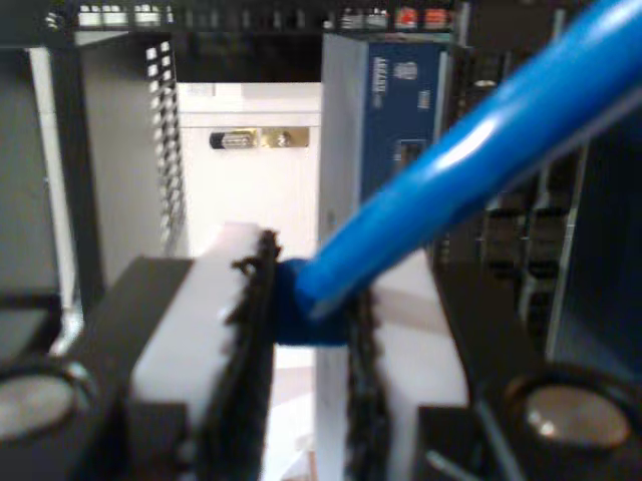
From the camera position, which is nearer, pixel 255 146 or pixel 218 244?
pixel 218 244

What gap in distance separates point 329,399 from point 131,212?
233mm

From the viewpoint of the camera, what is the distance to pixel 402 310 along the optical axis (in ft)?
0.262

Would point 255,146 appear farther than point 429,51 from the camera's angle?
Yes

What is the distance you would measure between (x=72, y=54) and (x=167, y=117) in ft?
1.034

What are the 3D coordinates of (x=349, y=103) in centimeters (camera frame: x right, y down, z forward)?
(1.3, -8.4, 38.1)

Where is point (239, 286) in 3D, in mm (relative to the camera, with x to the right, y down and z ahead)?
(-12, 7, 84)

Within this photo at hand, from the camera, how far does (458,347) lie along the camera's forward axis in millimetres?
72

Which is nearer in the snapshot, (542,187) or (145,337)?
(145,337)

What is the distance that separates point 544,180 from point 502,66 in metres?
0.074

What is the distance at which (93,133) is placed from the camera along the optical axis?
34.8cm

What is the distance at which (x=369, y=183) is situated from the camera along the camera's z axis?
14.10 inches

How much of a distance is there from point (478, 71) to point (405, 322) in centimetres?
30.0

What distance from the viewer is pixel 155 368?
0.220 ft

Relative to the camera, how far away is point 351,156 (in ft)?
1.218

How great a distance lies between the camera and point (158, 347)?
71 millimetres

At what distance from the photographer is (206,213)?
300.3 cm
